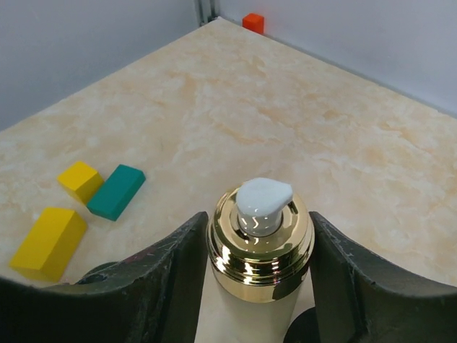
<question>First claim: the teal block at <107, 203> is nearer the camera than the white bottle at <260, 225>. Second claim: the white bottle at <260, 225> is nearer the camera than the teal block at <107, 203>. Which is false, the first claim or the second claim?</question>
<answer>the first claim</answer>
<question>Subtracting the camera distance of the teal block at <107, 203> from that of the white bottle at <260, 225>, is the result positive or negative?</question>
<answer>negative</answer>
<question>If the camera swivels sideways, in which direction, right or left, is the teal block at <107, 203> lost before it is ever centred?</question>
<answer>right</answer>
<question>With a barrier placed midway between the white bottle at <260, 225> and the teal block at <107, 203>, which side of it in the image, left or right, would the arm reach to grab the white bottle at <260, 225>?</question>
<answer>right</answer>
